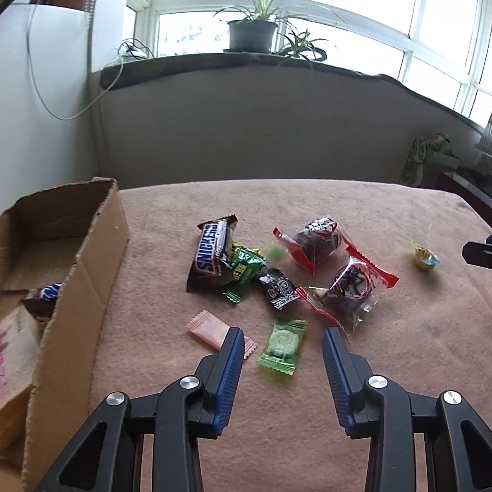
<question>Which direction, right or left as seen by the camera, moves the candy wrapper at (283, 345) horizontally farther from the pink sachet at (206, 326)?
(A) left
(B) right</question>
<answer>B</answer>
<question>A person facing the same way as the camera: which side of the pink sachet at (206, 326) is the candy wrapper on for them, left or right?
(A) right
(B) left</question>
<answer>A</answer>
